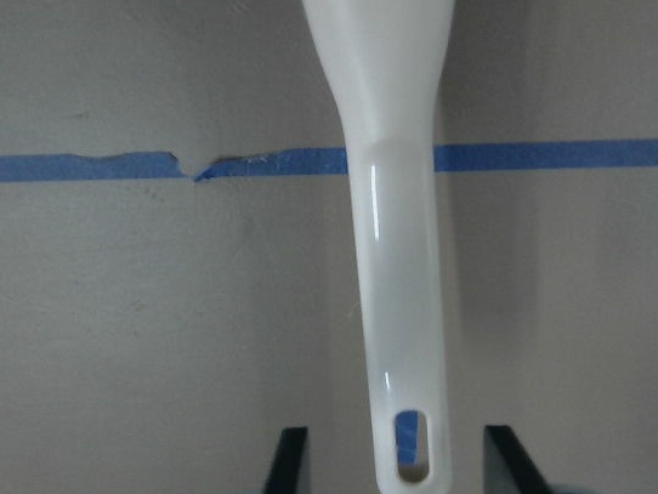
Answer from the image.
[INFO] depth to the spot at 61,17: 18.6 centimeters
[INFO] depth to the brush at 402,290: 15.1 centimeters
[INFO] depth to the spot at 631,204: 20.1 centimeters
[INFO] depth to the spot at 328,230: 21.3 centimeters
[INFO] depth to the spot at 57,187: 21.2 centimeters
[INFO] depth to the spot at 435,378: 14.9 centimeters
